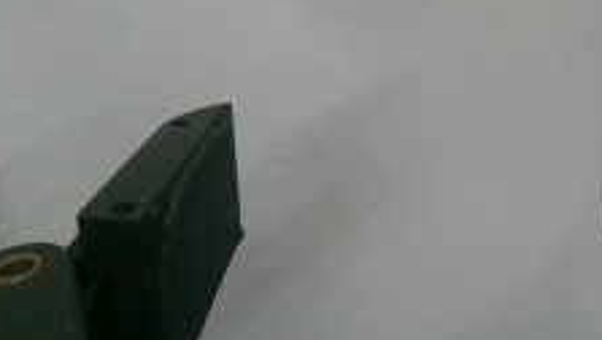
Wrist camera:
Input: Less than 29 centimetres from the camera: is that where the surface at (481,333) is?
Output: Yes.
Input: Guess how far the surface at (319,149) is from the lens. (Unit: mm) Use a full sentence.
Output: The z-distance from the camera to the surface at (319,149) is 160 millimetres.
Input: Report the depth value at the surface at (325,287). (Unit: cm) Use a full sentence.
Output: In this image, the depth of the surface at (325,287) is roughly 14.6 centimetres.
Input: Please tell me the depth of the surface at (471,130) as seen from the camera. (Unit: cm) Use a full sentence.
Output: The camera is separated from the surface at (471,130) by 17.3 centimetres.
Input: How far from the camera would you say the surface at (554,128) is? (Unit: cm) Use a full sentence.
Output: The z-distance from the camera to the surface at (554,128) is 18.1 centimetres.
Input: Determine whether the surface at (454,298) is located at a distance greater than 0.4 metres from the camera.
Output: No.
